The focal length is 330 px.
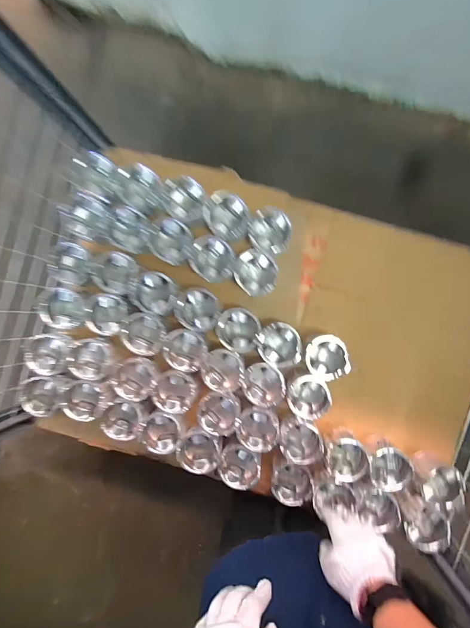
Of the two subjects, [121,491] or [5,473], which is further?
[121,491]

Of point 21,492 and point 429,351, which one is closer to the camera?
point 429,351

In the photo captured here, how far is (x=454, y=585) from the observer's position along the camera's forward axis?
0.61m

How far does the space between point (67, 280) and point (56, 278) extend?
2.4cm

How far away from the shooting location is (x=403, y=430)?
776 millimetres

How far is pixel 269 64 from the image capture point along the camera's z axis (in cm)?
95.0

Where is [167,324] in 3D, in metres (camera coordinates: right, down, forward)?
(-0.165, 0.026, 0.826)

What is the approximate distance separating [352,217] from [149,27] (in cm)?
80.2

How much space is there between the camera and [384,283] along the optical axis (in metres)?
0.83

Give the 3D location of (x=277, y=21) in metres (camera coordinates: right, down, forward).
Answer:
(0.113, -0.763, 0.888)

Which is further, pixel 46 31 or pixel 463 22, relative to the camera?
pixel 46 31

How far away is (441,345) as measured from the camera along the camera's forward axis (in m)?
0.80

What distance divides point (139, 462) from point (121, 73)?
52.60 inches

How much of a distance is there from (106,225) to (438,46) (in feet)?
3.25

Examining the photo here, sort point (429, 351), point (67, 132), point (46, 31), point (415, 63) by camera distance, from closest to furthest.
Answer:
1. point (67, 132)
2. point (429, 351)
3. point (415, 63)
4. point (46, 31)

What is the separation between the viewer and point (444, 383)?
78.5 cm

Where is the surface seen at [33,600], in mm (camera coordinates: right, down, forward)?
(-626, 893, 1043)

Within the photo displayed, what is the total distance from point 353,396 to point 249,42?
98.0 cm

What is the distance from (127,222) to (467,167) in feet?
3.35

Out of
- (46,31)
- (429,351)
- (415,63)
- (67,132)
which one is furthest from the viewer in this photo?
(46,31)

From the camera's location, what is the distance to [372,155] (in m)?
1.05

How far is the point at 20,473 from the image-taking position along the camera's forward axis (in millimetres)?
1055

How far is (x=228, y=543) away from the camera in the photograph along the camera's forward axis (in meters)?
0.77
